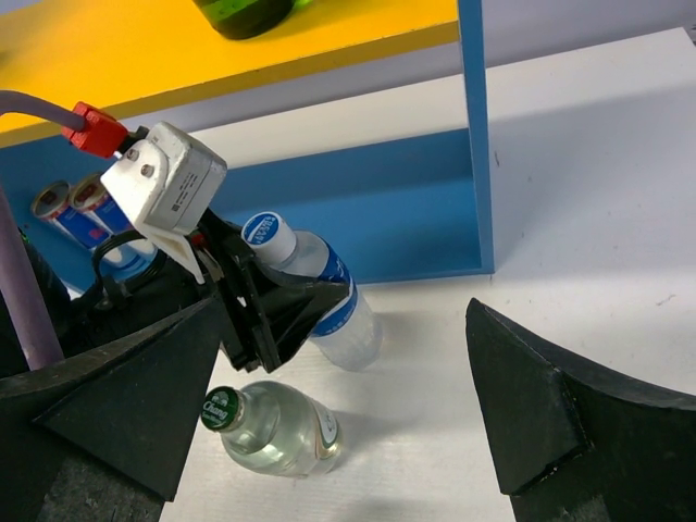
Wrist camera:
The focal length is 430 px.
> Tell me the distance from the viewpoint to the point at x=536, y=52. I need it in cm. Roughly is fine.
57 centimeters.
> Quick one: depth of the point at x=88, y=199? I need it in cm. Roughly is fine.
46 centimeters.
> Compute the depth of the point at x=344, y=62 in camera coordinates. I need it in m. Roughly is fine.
0.24 meters.
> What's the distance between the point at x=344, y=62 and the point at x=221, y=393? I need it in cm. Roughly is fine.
21 centimeters.
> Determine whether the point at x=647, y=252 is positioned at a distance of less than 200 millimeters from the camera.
Nope.
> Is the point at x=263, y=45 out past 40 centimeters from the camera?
Nope.
